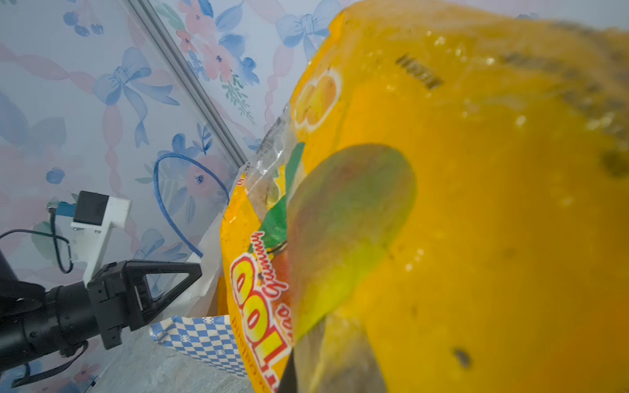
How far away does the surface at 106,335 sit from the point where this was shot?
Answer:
I'd say 27.4 centimeters.
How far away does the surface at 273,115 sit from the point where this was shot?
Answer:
I'd say 72.4 centimeters.
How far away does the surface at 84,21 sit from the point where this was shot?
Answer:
I'd say 57.9 centimeters.
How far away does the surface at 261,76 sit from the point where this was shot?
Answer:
I'd say 64.7 centimeters.
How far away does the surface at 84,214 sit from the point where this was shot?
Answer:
I'd say 29.3 centimeters.
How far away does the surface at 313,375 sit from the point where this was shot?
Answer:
I'd say 6.0 centimeters.
